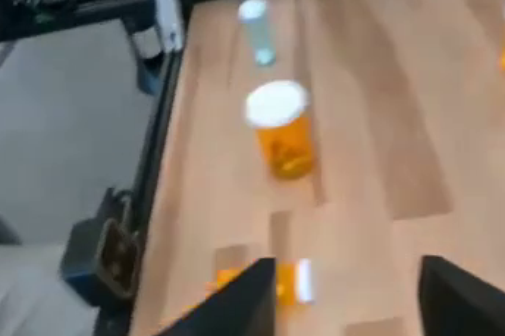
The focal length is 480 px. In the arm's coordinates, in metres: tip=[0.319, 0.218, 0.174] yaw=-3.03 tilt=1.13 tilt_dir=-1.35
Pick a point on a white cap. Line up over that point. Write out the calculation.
White cap: pixel (278, 100)
Spot straight below the gripper: below the picture
Gap right in the picture ≈ -0.056 m
Gap up in the picture ≈ 0.231 m
Picture right, in the arm's axes = (cos(yaw), sin(yaw)) = (cos(-3.03), sin(-3.03)) = (-0.994, -0.111)
Picture up, in the arm's axes = (-sin(yaw), cos(yaw)) = (0.111, -0.994)
Move = gap right × picture right + gap up × picture up = -0.056 × (-0.994, -0.111) + 0.231 × (0.111, -0.994) = (0.081, -0.223) m
Target = tip + move = (0.319, 0.218) + (0.081, -0.223) = (0.400, -0.005) m
Length of the move = √(0.081² + (-0.223)²) = 0.237 m
Already lined up (within 0.02 m)? 0.237 ≥ 0.02, so no
